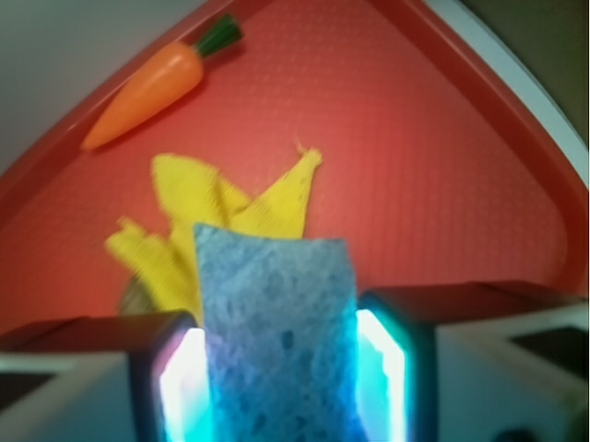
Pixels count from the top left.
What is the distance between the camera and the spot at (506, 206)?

7.5in

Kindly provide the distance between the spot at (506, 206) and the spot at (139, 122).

9.9in

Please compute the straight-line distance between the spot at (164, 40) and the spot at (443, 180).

8.3in

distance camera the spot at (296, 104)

8.0in

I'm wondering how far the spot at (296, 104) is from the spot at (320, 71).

1.2in

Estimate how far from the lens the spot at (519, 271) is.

7.3in

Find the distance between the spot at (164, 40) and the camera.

8.0in

